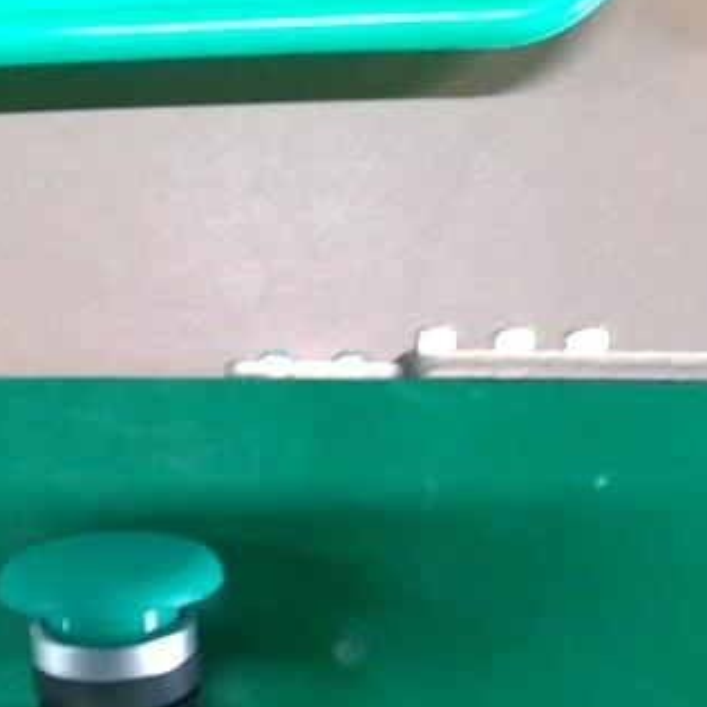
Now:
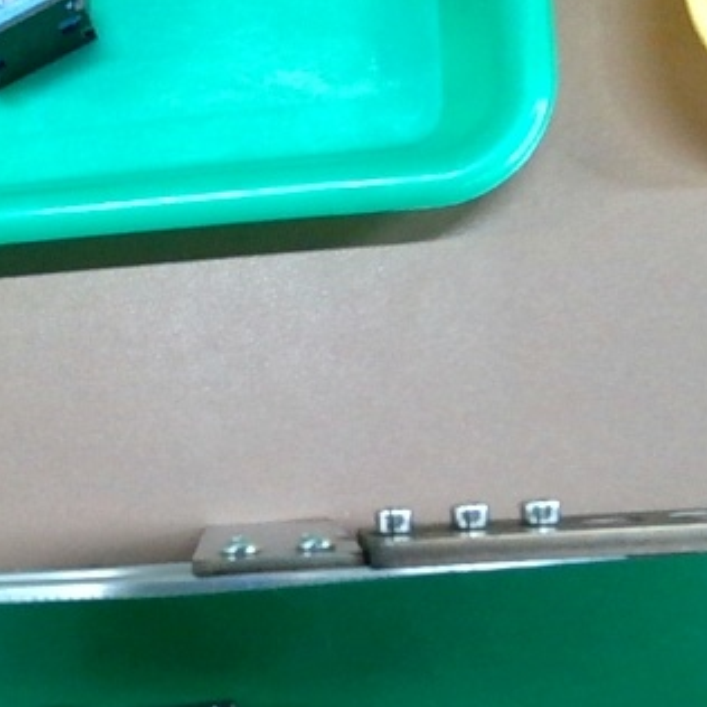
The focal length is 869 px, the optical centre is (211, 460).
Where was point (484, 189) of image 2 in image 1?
[552, 31]
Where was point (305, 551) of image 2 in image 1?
[339, 362]
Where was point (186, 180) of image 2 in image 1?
[247, 10]
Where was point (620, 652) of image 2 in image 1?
[658, 479]
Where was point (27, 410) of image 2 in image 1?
[69, 247]
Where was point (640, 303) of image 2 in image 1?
[706, 172]
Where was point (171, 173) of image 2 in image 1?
[231, 7]
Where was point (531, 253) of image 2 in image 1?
[595, 115]
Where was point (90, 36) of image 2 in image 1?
out of view
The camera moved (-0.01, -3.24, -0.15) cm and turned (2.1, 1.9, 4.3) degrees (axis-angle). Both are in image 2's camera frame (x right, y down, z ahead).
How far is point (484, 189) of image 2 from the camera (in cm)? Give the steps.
Same point in image 1: (552, 31)
Lens distortion: small
Corrected for the turn = (552, 31) rotated by (-2.1, -1.9, -4.3) degrees = (483, 52)
Parallax in y = 52 − 189 = -137 px
Pixels from centre = 52 − 460 = -408 px
Depth = (focal length × move down − pixels from centre × move ahead) / parallax = (869 × (-3.24) − (-408) × (-0.15)) / (-137) = (-2815.56 − 61.2) / (-137) = -2876.76 / (-137) = 21.0 cm
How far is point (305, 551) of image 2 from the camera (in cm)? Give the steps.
Same point in image 1: (339, 362)
Lens distortion: small
Corrected for the turn = (339, 362) rotated by (-2.1, -1.9, -4.3) degrees = (303, 386)
Parallax in y = 386 − 551 = -165 px
Pixels from centre = 386 − 460 = -74 px
Depth = (focal length × move down − pixels from centre × move ahead) / parallax = (869 × (-3.24) − (-74) × (-0.15)) / (-165) = (-2815.56 − 11.1) / (-165) = -2826.66 / (-165) = 17.1 cm
